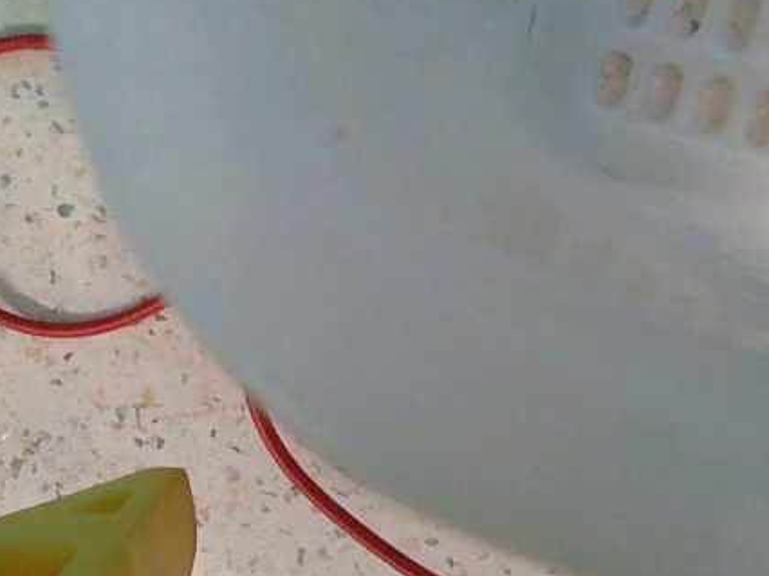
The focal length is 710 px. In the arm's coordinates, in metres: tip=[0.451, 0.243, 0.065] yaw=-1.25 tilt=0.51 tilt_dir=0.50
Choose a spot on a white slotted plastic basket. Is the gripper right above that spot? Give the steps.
White slotted plastic basket: pixel (517, 121)
Where the gripper would land: (406, 412)
Gap right in the picture ≈ 0.023 m
Gap up in the picture ≈ 0.060 m
Picture right, in the arm's axes = (cos(yaw), sin(yaw)) = (cos(-1.25), sin(-1.25)) = (0.315, -0.949)
Picture up, in the arm's axes = (-sin(yaw), cos(yaw)) = (0.949, 0.315)
Move = gap right * picture right + gap up * picture up = 0.023 * (0.315, -0.949) + 0.060 * (0.949, 0.315) = (0.064, -0.003) m
Target = tip + move = (0.451, 0.243) + (0.064, -0.003) = (0.515, 0.240) m
Length of the move = sqrt(0.064^2 + (-0.003)^2) = 0.064 m
Lined up (within 0.02 m)? 0.064 >= 0.02, so no
